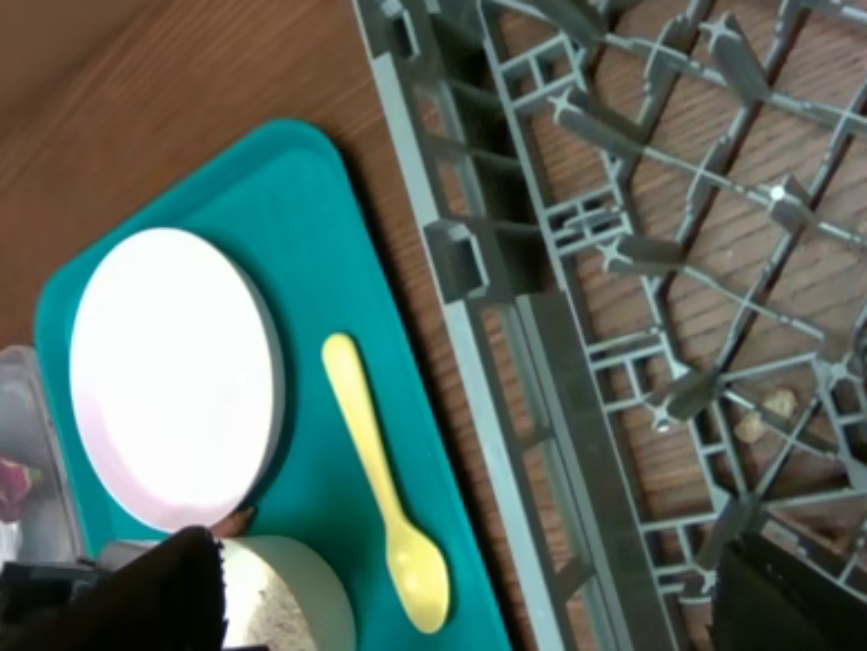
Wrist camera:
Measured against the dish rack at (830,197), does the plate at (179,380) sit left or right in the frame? Left
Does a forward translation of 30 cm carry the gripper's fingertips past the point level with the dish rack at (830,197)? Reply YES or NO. YES
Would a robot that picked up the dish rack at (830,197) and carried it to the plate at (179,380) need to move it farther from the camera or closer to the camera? Farther
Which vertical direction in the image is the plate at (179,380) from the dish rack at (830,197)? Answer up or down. Down
